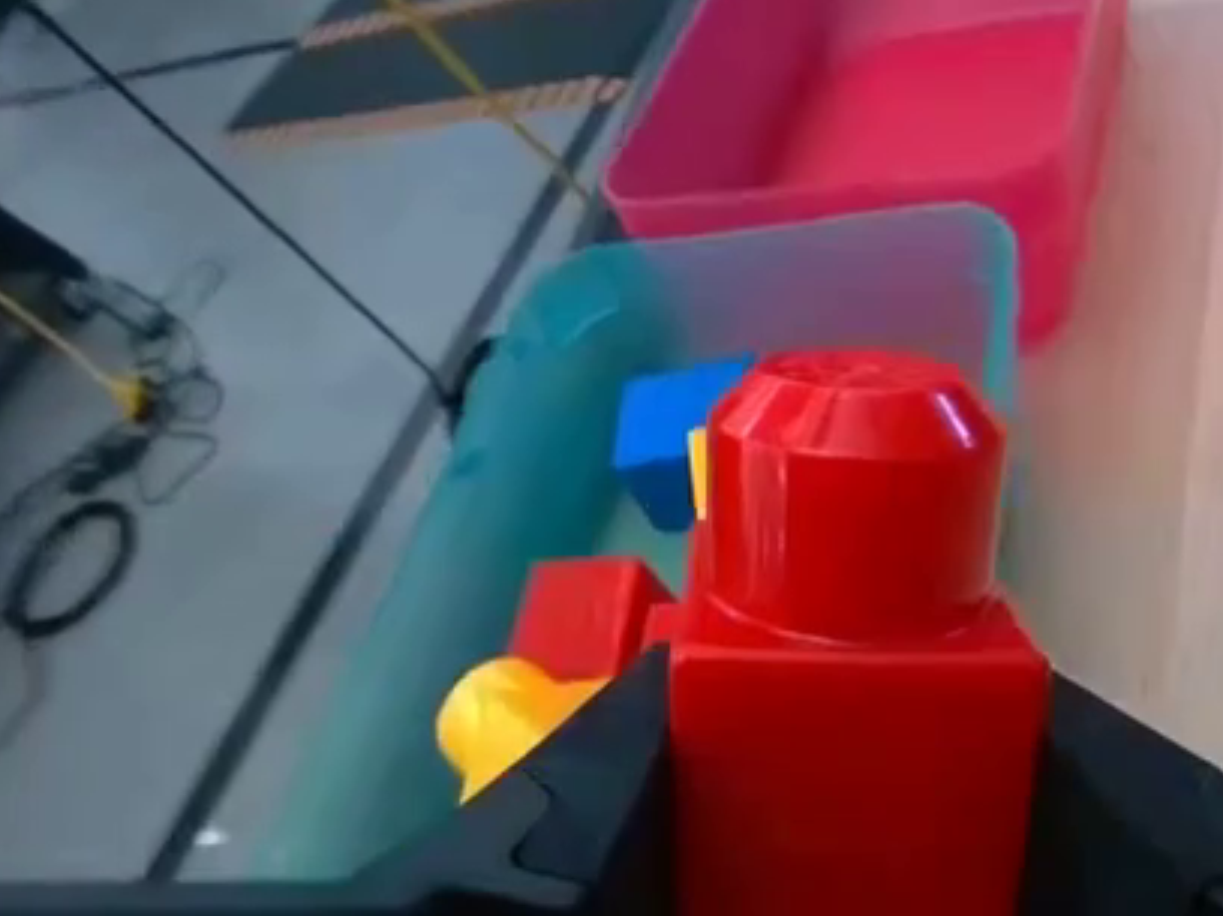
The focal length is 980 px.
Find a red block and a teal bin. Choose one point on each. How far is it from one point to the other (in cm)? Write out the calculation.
Red block: at (857, 671), depth ≈ 8.1 cm
Teal bin: at (893, 280), depth ≈ 23.5 cm
Offset across the image ≈ 7.6 cm
Depth offset = 23.5 − 8.1 = 15.4 cm
Total distance = √(offset across the image² + depth offset²) = √(7.6² + 15.4²) = 17.2 cm
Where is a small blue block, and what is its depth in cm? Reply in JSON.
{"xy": [671, 397], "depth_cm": 25.9}
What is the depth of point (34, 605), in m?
1.791
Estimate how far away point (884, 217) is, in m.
0.225
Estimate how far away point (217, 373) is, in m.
2.035
